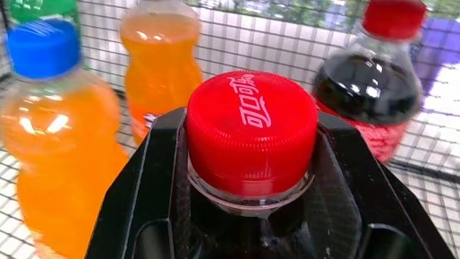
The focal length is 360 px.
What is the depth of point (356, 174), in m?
0.07
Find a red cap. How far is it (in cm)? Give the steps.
Location: (253, 132)
Endpoints: (187, 135), (315, 135)
Span in pixels = 315 - 187 = 128 px
True span ~ 2.7 cm
Depth = focal length * true span / span in pixels = 360 * 2.7 / 128 = 7.6 cm
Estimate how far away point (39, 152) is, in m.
0.15
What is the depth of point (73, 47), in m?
0.15
